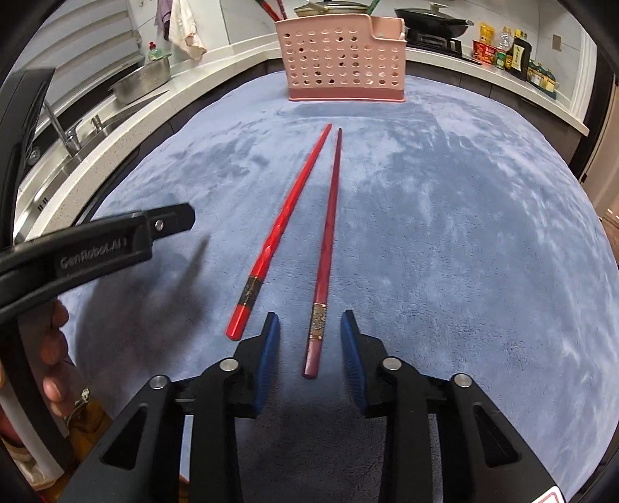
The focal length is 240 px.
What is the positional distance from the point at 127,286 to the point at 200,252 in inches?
3.04

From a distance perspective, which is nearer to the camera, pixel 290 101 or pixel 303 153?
pixel 303 153

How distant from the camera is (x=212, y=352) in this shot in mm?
124

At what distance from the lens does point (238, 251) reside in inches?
6.32

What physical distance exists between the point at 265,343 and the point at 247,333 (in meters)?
0.038

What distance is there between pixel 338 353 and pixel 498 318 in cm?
10.0

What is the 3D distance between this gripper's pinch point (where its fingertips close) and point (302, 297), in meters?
0.017

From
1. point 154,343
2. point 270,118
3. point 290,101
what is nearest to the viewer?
point 154,343

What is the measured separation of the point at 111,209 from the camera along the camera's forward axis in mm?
219

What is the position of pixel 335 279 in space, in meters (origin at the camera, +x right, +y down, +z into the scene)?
(0.014, 0.012, 0.140)

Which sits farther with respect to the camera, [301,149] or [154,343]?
[301,149]

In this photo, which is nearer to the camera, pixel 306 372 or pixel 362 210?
pixel 306 372

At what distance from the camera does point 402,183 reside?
178 millimetres

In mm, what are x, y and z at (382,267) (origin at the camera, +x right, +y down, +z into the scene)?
(43, 5, 140)

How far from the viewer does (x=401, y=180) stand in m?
0.179

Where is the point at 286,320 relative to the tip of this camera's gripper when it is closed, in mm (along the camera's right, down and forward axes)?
(-15, -3, 1)

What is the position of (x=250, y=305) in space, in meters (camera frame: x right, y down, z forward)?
(-0.036, 0.027, 0.136)

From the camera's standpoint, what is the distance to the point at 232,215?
18.1cm

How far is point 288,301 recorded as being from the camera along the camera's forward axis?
0.136 metres

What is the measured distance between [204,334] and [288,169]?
0.152 m

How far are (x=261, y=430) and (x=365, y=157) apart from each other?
22.2cm

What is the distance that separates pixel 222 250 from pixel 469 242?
0.175 meters

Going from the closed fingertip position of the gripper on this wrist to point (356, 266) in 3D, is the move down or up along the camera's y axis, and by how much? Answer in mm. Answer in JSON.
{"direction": "up", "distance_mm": 33}

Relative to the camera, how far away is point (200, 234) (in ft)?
0.572

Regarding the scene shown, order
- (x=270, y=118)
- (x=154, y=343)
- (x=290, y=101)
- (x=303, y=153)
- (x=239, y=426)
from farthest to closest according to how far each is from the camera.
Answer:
1. (x=290, y=101)
2. (x=270, y=118)
3. (x=303, y=153)
4. (x=154, y=343)
5. (x=239, y=426)

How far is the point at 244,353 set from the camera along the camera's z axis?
88 mm

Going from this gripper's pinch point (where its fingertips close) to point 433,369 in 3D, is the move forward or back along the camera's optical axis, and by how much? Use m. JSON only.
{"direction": "back", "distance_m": 0.026}
